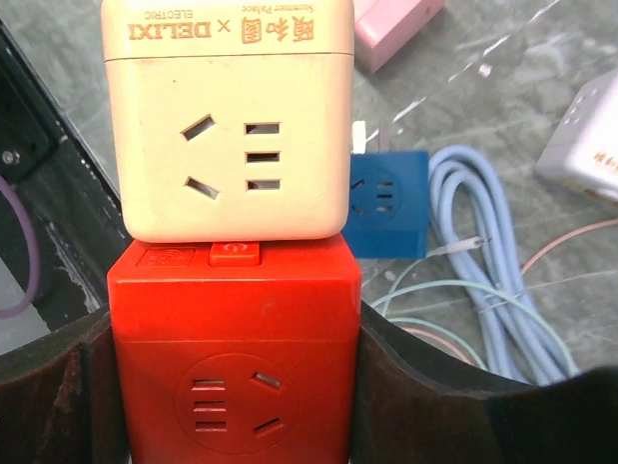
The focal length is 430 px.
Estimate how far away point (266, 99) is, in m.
0.094
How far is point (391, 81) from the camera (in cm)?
28.2
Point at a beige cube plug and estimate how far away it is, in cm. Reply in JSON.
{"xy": [229, 69], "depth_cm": 9.2}
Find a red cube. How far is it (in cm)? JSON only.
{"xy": [235, 314], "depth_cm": 9.7}
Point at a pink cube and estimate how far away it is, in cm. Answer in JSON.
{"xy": [390, 20], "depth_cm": 22.3}
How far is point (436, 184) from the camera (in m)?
0.253
